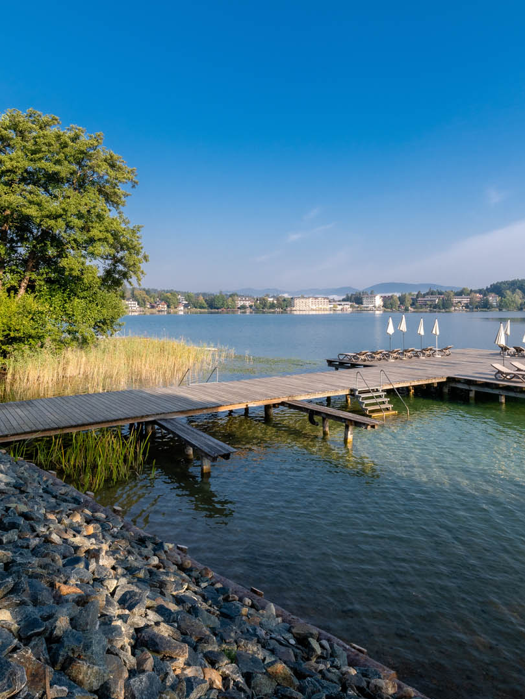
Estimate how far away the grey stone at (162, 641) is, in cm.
362.3
